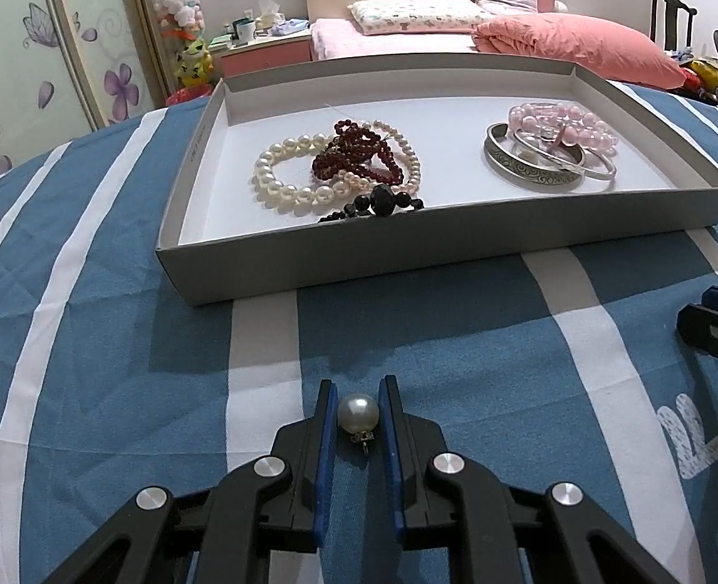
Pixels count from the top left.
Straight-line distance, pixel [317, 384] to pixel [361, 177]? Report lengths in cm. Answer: roughly 10.9 cm
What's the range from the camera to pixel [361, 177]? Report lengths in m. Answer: I'd estimate 0.192 m.
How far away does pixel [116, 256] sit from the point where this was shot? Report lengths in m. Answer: About 0.184 m.
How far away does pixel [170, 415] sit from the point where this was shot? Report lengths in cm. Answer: Its depth is about 12.6 cm.
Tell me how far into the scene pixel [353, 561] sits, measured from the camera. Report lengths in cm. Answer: 9.4 cm, roughly.
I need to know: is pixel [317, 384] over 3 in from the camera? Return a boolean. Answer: true
